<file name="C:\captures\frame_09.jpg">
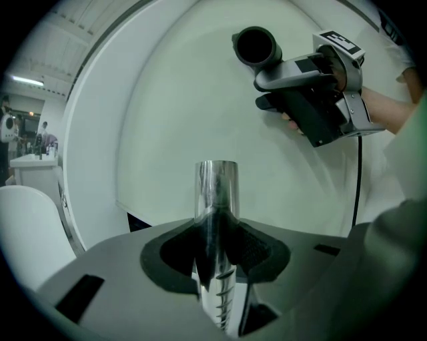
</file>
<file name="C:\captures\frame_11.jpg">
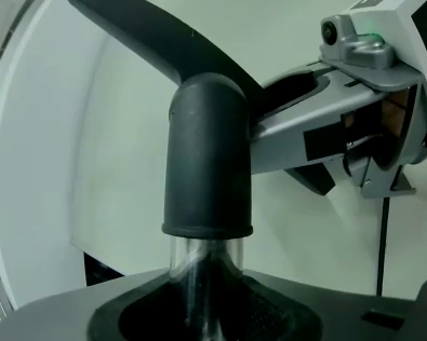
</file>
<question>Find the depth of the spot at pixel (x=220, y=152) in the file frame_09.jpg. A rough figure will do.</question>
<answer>approximately 0.22 meters</answer>
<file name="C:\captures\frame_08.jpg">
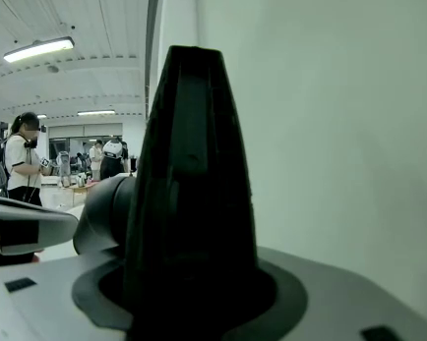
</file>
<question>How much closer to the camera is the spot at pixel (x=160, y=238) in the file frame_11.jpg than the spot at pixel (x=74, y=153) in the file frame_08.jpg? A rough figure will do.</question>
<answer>3.38 meters</answer>
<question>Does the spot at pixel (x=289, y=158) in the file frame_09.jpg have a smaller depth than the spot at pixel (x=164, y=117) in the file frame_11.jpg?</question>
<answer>yes</answer>
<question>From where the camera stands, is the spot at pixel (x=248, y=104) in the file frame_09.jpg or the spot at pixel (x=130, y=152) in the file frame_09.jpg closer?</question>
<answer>the spot at pixel (x=248, y=104) in the file frame_09.jpg</answer>
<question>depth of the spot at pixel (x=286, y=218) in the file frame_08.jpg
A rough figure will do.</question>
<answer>approximately 0.29 meters</answer>
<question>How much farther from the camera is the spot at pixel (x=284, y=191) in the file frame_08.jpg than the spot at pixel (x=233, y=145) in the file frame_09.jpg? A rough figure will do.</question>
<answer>0.08 meters</answer>
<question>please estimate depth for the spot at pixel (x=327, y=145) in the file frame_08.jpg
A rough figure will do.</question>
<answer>approximately 0.21 meters</answer>
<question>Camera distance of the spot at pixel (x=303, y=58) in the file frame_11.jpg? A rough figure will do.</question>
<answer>approximately 0.22 meters</answer>
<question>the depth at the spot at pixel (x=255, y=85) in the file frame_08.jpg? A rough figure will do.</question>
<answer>approximately 0.34 meters</answer>
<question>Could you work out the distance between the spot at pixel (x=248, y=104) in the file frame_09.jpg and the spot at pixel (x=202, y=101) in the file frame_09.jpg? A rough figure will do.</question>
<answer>approximately 0.11 meters</answer>
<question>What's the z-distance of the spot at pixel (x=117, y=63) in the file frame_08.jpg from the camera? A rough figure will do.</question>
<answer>approximately 2.01 meters</answer>
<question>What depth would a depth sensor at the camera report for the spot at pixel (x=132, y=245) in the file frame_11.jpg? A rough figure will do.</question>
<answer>approximately 0.28 meters</answer>
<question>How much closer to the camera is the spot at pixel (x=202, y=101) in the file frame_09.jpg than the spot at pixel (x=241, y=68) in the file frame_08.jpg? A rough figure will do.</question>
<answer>0.15 meters</answer>
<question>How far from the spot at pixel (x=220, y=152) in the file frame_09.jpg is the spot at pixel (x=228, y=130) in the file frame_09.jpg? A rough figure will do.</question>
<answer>approximately 0.05 meters</answer>
